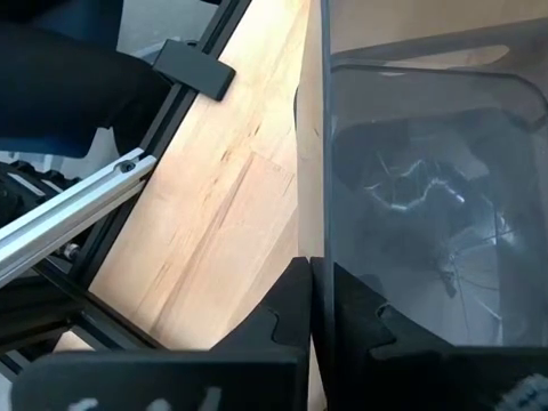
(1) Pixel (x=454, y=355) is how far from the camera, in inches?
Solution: 1.5 in
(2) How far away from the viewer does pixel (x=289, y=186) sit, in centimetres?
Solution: 24.5 cm
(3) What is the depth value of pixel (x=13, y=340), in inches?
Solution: 7.9 in
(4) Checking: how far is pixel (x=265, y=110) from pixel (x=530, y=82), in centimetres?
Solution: 17.0 cm
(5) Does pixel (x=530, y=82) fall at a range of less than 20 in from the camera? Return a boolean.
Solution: true
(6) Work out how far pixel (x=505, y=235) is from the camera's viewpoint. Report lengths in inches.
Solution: 8.7 in
